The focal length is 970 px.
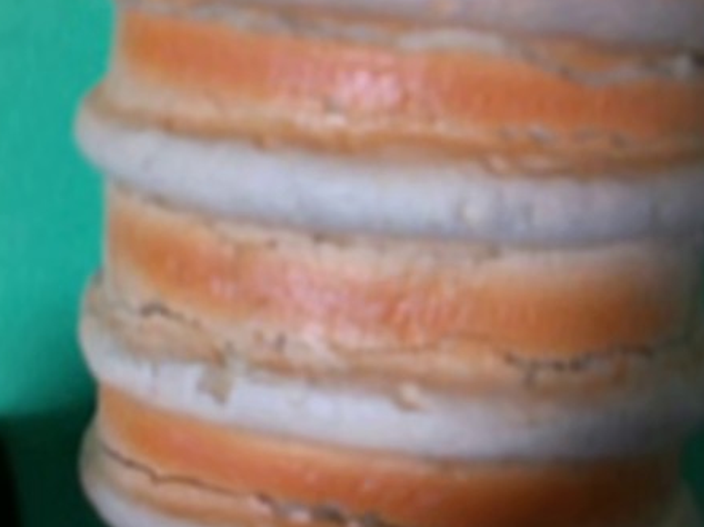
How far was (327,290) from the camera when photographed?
0.260ft

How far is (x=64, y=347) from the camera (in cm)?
12.3

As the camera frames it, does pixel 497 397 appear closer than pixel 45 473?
Yes

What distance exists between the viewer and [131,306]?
0.089m

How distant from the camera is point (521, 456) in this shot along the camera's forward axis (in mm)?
81

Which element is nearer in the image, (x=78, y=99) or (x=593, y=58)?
(x=593, y=58)

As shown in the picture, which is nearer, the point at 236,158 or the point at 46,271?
the point at 236,158

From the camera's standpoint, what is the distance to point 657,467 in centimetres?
9.0

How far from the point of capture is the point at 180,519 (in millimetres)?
88

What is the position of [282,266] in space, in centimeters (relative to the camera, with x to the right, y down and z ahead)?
(-0.6, 0.0, 8.0)

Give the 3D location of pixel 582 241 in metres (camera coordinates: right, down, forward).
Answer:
(0.019, -0.002, 0.078)

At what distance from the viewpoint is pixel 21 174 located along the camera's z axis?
0.117 m

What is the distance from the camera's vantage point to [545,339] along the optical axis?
8.0cm

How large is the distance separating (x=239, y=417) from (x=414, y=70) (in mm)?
32

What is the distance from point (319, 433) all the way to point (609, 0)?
4.1 cm

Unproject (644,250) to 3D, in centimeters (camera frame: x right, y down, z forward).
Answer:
(2.5, -0.1, 8.1)

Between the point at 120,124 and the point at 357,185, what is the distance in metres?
0.024

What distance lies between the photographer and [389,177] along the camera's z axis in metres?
0.075

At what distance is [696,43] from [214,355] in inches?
1.88

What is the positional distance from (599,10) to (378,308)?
0.095 ft
